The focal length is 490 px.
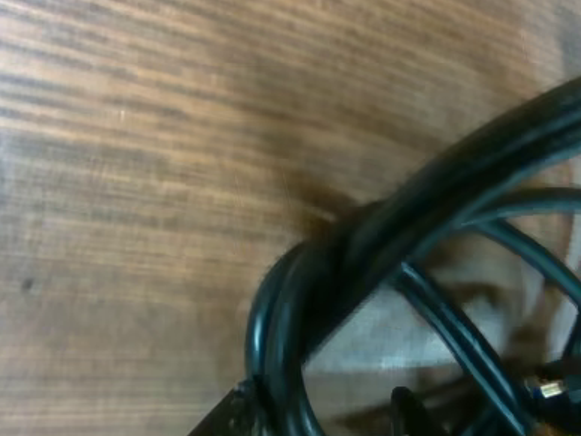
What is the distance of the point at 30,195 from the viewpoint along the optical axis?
101mm

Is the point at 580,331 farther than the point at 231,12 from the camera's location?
Yes

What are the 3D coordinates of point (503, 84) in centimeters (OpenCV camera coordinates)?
(5.8, -3.6, 12.9)

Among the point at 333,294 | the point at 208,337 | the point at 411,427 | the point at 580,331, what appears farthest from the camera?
the point at 580,331

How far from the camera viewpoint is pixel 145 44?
3.95 inches

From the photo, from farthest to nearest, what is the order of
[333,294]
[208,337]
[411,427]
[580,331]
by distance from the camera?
1. [580,331]
2. [208,337]
3. [333,294]
4. [411,427]

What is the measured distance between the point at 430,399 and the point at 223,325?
0.076m

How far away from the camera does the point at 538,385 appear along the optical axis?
0.393ft

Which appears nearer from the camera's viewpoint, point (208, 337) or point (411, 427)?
point (411, 427)

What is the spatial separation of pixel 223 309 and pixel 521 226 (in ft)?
0.305

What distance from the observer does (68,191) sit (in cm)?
10.3

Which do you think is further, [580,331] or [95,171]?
[580,331]

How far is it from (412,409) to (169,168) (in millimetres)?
70

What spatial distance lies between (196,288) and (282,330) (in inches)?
1.12

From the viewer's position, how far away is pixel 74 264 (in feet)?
0.353

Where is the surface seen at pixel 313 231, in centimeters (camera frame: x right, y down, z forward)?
(0.6, 0.4, 12.3)

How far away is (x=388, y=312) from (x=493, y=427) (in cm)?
5.2

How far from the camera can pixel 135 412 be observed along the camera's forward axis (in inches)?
4.78

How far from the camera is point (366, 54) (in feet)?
0.377

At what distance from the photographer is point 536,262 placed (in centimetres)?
13.6

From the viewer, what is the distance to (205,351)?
0.123 meters

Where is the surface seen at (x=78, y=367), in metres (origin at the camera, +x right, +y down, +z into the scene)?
(-0.048, 0.034, 0.114)
